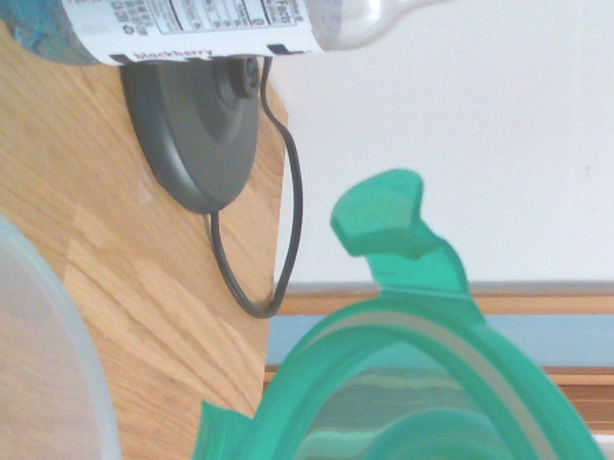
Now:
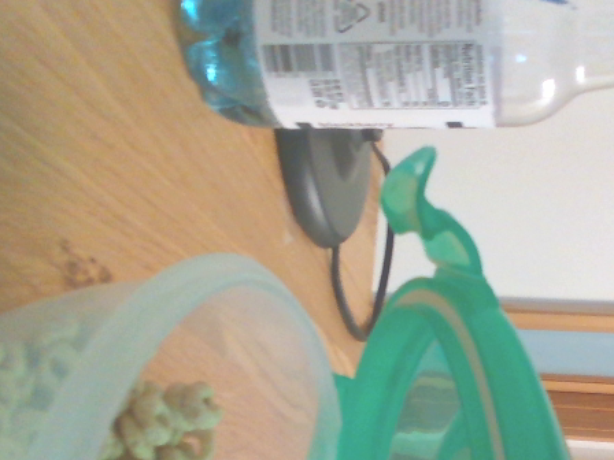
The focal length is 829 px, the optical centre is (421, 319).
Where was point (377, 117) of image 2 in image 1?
[192, 42]
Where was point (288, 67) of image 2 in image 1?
out of view
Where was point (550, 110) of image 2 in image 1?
[380, 27]
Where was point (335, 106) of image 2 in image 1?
[143, 31]
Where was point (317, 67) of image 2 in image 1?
out of view
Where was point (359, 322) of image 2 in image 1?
[256, 298]
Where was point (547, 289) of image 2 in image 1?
[479, 269]
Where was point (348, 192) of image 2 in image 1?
[224, 154]
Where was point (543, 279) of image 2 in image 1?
[473, 259]
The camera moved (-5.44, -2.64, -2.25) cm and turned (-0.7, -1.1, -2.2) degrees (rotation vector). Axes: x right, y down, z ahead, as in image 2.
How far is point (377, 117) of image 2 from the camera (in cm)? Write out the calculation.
In image 1: (192, 42)
Lens distortion: small
Corrected for the turn = (192, 42) rotated by (0.7, 1.1, 2.2) degrees = (219, 24)
Parallax in x = 219 - 377 = -158 px
Pixels from centre = 219 - 421 = -202 px
Depth = (focal length × move right - pixels from centre × move ahead) / parallax = (829 × (-5.44) - (-202) × (-2.25)) / (-158) = (-4509.76 - 454.5) / (-158) = -4964.26 / (-158) = 31.4 cm
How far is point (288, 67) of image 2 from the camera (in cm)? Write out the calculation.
In image 1: out of view, so can't triangulate
Depth ≈ 30.6 cm
